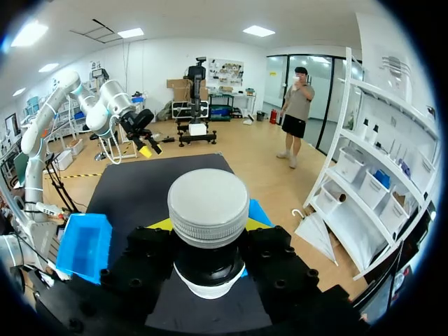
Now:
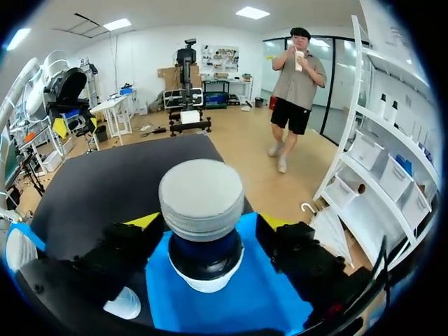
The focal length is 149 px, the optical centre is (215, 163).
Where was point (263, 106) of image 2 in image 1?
[264, 120]
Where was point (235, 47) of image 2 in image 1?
[240, 62]
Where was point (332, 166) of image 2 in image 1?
[319, 179]
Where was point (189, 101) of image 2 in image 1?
[197, 115]
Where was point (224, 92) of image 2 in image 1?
[228, 106]
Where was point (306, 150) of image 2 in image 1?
[300, 164]
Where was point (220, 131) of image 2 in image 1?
[223, 143]
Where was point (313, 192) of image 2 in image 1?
[303, 200]
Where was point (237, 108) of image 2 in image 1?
[240, 121]
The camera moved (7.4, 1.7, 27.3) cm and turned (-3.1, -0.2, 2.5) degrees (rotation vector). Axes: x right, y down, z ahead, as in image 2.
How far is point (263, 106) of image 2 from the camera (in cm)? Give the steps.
Same point in image 1: (264, 120)
Lens distortion: too large to triangulate
Estimated depth: about 402.5 cm
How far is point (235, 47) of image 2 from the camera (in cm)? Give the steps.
Same point in image 1: (240, 62)
Lens distortion: too large to triangulate
Estimated depth: about 335.1 cm
